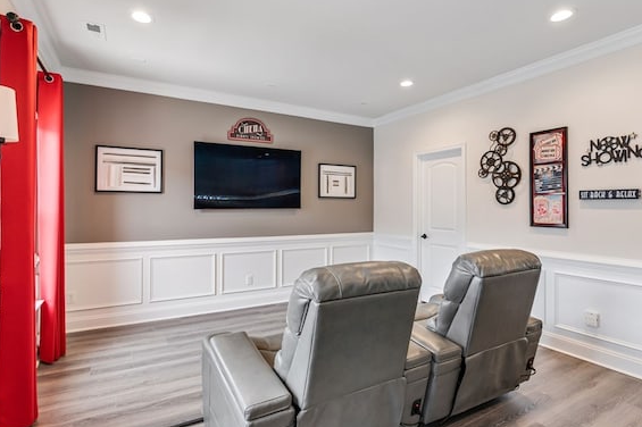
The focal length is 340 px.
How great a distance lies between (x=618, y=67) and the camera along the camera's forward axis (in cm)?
295

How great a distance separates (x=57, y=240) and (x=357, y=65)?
3.15 metres

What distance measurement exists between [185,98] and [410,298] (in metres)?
3.74

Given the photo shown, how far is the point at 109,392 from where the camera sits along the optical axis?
2490 mm

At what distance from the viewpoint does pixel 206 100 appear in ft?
14.0

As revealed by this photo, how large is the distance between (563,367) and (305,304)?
2.78 metres

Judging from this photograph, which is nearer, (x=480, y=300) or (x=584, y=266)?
(x=480, y=300)

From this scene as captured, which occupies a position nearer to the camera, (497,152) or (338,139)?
(497,152)

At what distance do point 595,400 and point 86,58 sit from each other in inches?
202

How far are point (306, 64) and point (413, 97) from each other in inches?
67.7

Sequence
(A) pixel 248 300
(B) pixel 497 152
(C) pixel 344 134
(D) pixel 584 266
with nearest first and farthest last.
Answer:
(D) pixel 584 266
(B) pixel 497 152
(A) pixel 248 300
(C) pixel 344 134

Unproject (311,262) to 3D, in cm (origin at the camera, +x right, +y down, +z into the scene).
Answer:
(-14, 72, 506)

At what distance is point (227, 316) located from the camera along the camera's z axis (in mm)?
4195

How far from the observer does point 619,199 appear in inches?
115

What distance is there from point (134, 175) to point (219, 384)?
10.1ft

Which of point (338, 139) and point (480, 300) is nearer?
point (480, 300)

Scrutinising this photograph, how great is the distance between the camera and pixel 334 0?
7.83ft

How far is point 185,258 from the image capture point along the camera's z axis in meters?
4.18

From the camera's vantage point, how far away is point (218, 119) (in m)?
4.38

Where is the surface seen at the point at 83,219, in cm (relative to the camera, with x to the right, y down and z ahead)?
(-256, 7, 367)

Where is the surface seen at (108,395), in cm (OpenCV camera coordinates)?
(-151, 130, 244)

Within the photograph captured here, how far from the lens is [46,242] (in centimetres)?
279

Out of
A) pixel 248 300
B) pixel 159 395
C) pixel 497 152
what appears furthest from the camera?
pixel 248 300
